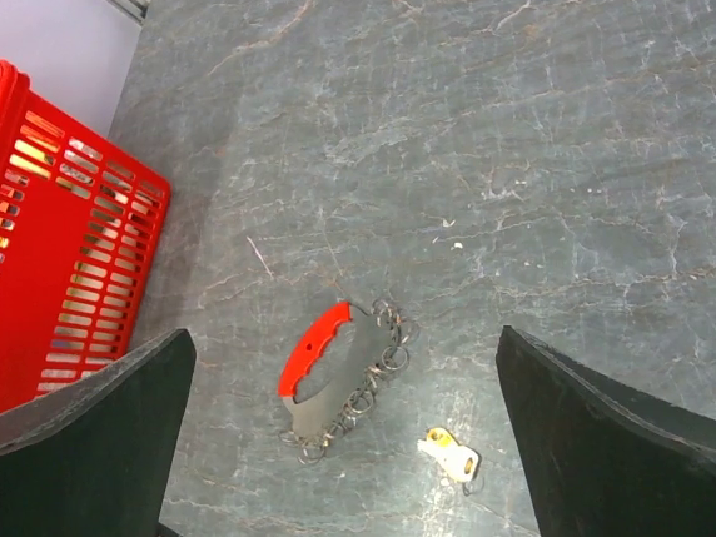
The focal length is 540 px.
Estimate depth: point column 497, row 510. Measure in centimetres. Round it. Leave out the unit.
42

checking depth order, point column 669, row 45 or point column 40, row 466 nearer the camera?
point column 40, row 466

If you measured straight from point column 40, row 466 to point column 466, row 143 with a ruler, what would you get? Measure in centimetres. Round it. Leave out the unit.
48

Please compare point column 11, row 79 and point column 581, row 535 and say which is nearer to the camera.
point column 581, row 535

How far is point column 581, row 535 away from point column 11, row 79? Measure in centimetres. Round it. Leave out the unit.
59

What's the z-distance of point column 532, row 283 from the camera? Measure in centimetres. Round it. Leave out the unit.
45

Roughly how far is point column 497, row 510 from point column 669, row 45 in the actual scene? Measure in centimetres. Round it. Leave out the unit.
40

I want to know how far point column 466, row 143 is from the camera. Measure in centimetres. Round it. Leave out the unit.
51

